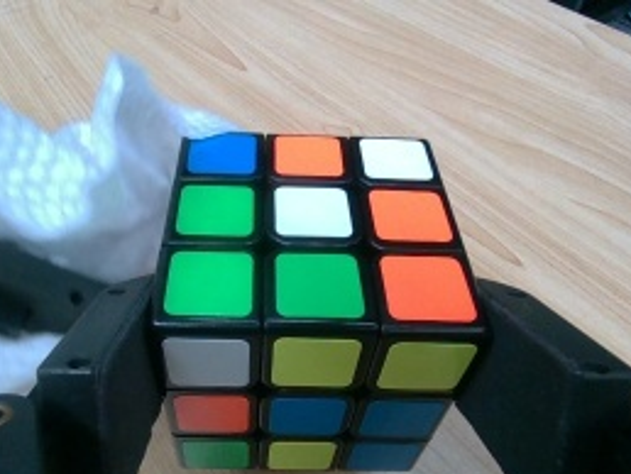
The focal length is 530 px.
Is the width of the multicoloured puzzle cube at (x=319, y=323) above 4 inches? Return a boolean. False
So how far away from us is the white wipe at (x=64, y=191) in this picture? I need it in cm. 10.9 centimeters.
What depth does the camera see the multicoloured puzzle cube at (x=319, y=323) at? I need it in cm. 7.5 centimeters.
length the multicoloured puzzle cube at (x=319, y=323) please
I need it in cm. 6.7 centimeters.
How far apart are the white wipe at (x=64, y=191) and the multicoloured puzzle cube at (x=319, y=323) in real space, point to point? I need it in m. 0.064 meters.
